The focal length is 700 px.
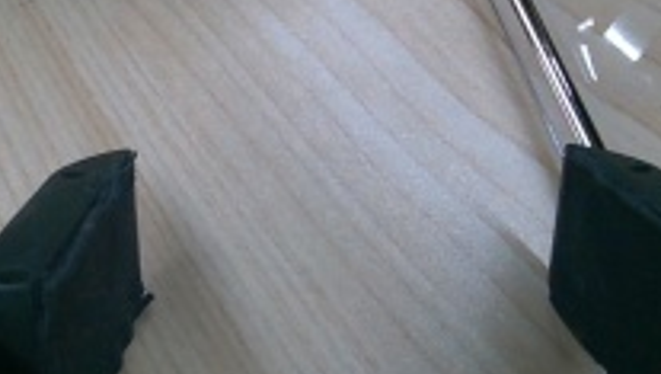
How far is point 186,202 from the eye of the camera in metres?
0.113

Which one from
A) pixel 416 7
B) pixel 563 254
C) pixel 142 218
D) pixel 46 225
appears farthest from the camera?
pixel 416 7

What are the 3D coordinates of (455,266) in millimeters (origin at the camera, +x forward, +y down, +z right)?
(110, 12, 19)

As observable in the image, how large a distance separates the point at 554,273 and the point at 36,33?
0.329ft

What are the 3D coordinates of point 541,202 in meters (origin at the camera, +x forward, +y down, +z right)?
(0.116, 0.002, 0.034)

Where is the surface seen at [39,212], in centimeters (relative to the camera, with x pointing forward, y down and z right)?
(7.1, 0.3, -3.0)

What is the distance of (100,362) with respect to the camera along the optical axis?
7.3 centimetres

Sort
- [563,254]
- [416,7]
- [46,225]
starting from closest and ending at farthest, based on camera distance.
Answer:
[46,225] < [563,254] < [416,7]

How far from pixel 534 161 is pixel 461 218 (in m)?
0.017

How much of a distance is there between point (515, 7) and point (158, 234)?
79 mm

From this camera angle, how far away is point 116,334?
0.258ft

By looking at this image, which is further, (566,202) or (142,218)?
(142,218)

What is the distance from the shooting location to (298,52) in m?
0.128

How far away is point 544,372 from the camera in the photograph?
0.338 ft

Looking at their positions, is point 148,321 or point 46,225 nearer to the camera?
point 46,225

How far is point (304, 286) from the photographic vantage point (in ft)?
0.352

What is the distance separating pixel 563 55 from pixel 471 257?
0.147ft

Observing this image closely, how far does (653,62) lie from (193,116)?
0.276 ft

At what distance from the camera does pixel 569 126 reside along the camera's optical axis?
0.121 metres

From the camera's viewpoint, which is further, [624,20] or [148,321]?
[624,20]

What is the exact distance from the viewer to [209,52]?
12.7cm

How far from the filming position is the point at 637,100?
4.93 inches

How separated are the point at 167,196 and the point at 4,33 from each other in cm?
4.9
